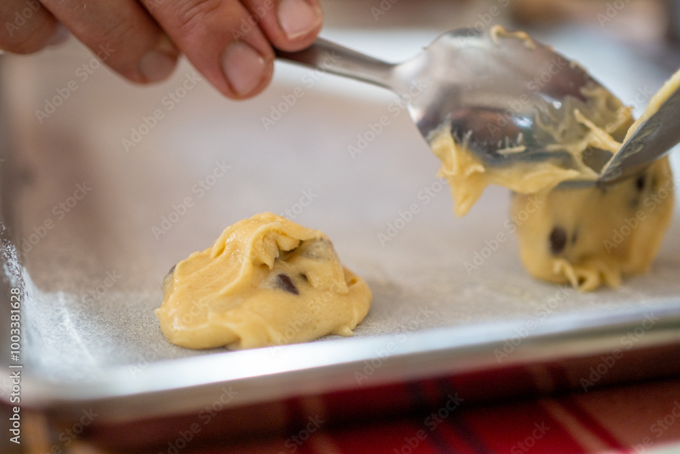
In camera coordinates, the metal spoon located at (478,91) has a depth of 9.9 in.
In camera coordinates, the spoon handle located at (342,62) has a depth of 10.2 in.
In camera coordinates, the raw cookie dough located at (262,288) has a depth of 8.7 in.
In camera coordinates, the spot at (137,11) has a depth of 9.9 in.
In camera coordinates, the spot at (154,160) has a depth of 12.6 in.
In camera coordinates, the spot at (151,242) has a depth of 10.9 in.
